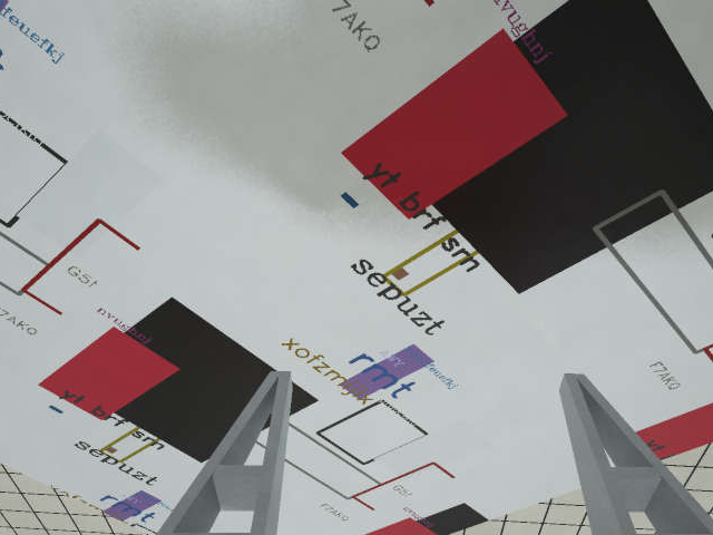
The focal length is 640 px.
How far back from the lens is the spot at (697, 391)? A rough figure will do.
around 158mm
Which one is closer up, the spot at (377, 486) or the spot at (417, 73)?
the spot at (417, 73)
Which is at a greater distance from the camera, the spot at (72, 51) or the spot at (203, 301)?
the spot at (203, 301)
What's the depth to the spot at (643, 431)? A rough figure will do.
around 170mm
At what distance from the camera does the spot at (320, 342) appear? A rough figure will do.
around 157mm
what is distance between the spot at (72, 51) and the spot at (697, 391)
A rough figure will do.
around 157mm
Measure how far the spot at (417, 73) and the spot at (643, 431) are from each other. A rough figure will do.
around 119mm
